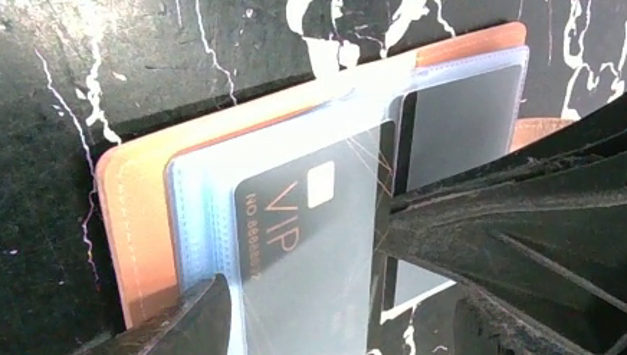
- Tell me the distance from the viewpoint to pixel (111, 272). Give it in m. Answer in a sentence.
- Measured from the camera, pixel (111, 272) is 0.14 metres away.
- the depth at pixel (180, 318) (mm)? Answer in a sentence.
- Along the camera's viewing axis, pixel (180, 318) is 116 millimetres out.
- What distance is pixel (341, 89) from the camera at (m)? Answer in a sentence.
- The range from the camera to pixel (341, 89) is 0.17 metres.
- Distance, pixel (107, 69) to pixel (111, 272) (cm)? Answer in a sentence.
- Taking depth into account, pixel (107, 69) and pixel (111, 272) are 5 centimetres apart.
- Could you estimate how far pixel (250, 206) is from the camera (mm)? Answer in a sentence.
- In camera coordinates, pixel (250, 206) has a depth of 148 millimetres.
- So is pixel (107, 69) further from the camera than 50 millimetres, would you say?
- yes
